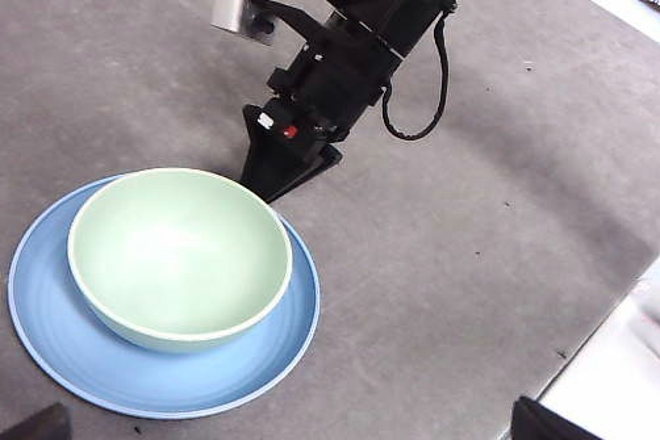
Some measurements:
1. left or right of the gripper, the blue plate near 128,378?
That's left.
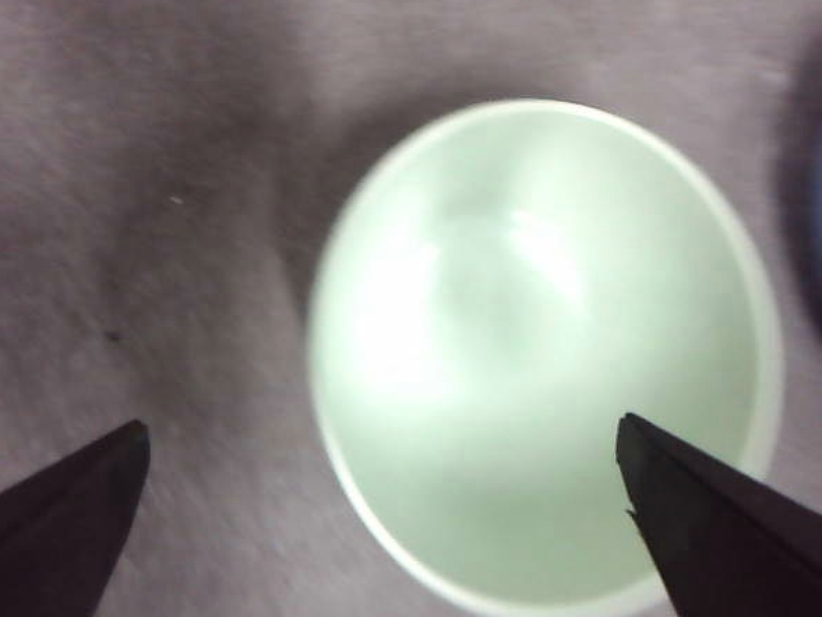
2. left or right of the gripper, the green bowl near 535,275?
That's right.
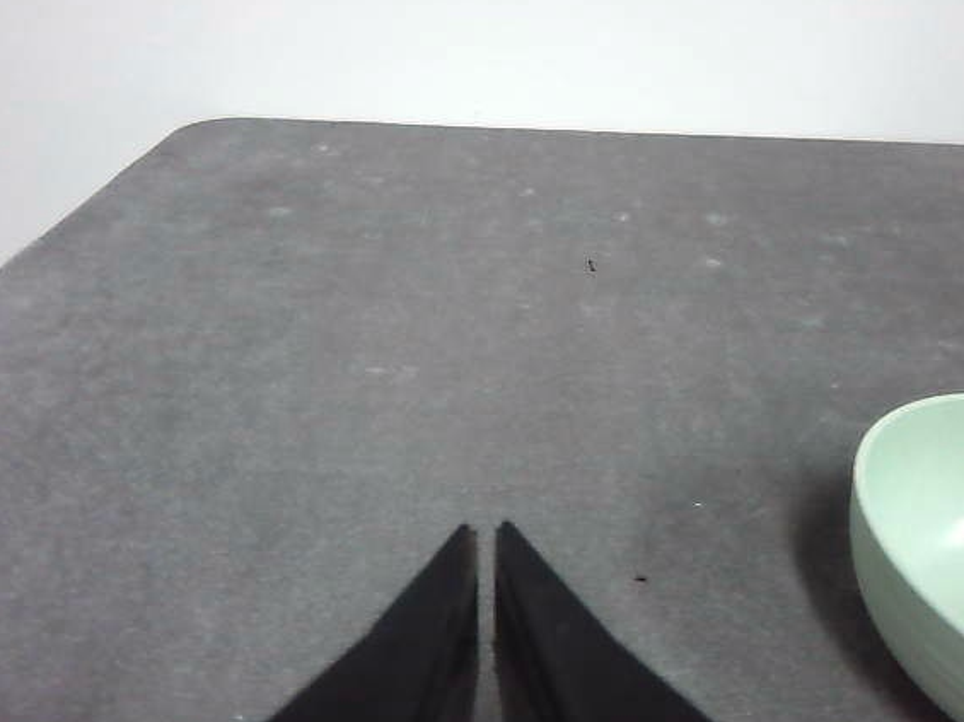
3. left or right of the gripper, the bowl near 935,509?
That's right.
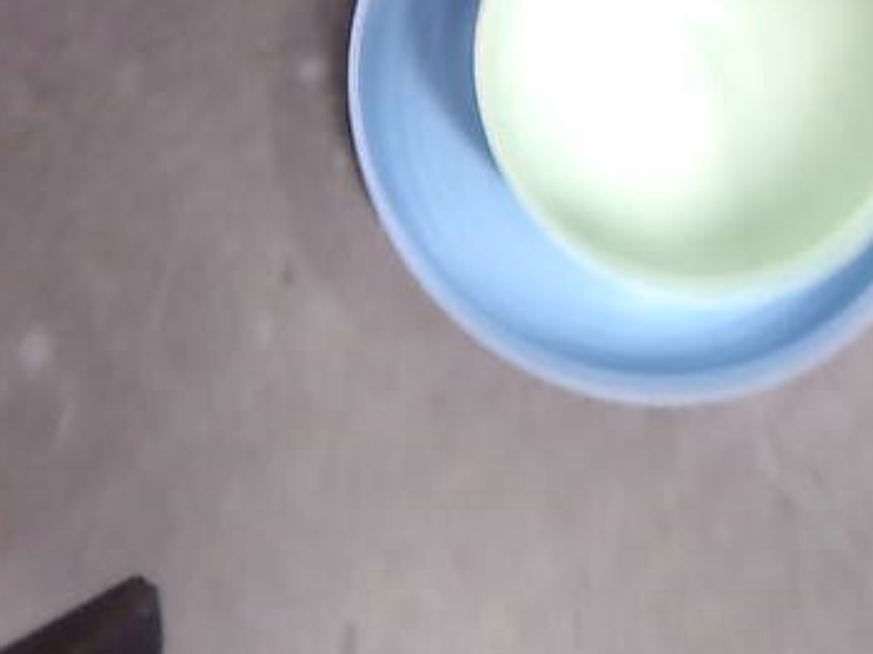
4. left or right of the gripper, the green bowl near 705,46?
That's right.
